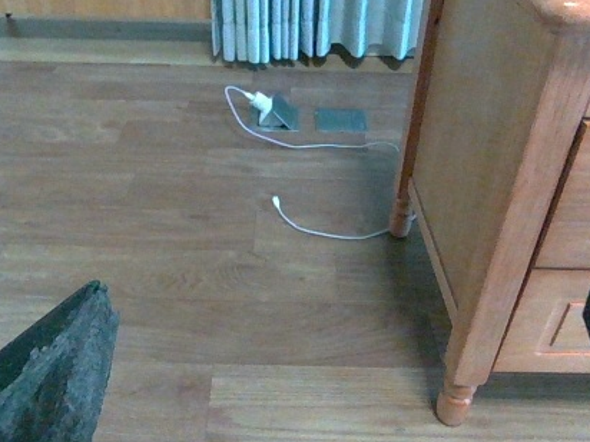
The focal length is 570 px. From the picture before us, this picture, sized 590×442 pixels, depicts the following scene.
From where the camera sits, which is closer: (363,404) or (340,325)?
(363,404)

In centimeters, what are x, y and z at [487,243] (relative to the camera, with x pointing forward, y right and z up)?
(53.5, 17.9, -2.1)

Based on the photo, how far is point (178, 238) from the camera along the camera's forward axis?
0.977 m

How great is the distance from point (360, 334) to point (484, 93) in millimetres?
400

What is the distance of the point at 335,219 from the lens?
1.041 metres

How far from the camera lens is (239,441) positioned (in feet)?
2.219

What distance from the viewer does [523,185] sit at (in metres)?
0.474

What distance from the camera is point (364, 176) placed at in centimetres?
116.2

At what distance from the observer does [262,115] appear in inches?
52.79

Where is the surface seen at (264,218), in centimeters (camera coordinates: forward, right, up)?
(103.2, -5.6, 0.6)

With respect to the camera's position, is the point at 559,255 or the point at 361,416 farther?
the point at 361,416

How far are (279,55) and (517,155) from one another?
1.271 m

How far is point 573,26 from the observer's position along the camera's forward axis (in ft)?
1.239

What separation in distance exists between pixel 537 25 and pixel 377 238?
606mm

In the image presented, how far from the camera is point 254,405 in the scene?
0.717 metres

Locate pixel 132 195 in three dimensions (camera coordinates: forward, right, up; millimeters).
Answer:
(1074, -307, 49)

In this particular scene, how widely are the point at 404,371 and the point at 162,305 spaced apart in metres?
0.358

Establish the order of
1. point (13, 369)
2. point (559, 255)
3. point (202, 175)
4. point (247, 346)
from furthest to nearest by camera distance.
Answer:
point (202, 175)
point (247, 346)
point (559, 255)
point (13, 369)

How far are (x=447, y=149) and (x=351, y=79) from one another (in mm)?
952

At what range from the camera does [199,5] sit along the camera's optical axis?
5.292 feet

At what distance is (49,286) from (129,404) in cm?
26.9

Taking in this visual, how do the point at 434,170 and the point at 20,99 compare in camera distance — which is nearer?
the point at 434,170

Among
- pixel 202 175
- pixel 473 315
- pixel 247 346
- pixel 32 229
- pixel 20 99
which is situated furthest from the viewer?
pixel 20 99
